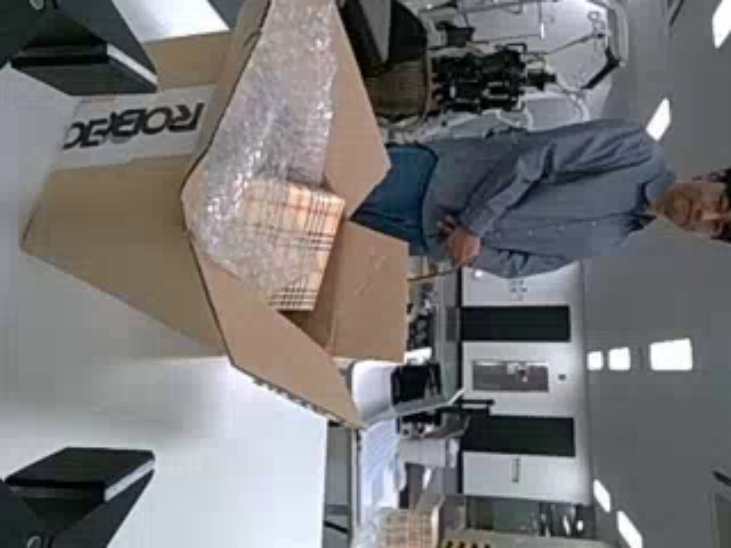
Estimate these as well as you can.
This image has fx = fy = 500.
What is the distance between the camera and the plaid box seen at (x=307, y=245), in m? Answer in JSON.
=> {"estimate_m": 0.37}
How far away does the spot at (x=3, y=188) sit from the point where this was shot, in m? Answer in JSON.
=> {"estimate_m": 0.27}
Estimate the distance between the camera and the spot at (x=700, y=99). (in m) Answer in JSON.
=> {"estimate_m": 3.98}
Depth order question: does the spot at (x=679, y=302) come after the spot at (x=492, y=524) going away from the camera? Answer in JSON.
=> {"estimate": false}
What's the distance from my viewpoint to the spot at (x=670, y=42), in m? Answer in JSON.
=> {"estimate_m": 4.58}
